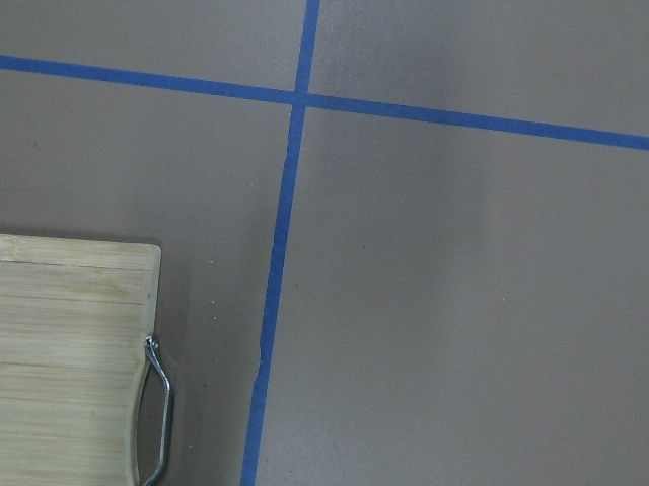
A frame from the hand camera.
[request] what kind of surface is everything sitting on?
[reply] plain grey surface with blue tape lines
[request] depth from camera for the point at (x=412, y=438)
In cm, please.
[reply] About 33.5 centimetres.
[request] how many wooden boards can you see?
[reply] one
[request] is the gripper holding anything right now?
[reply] No gripper is visible in the photo, so I can't see it holding or touching anything.
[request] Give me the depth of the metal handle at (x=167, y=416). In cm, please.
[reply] About 32.6 centimetres.
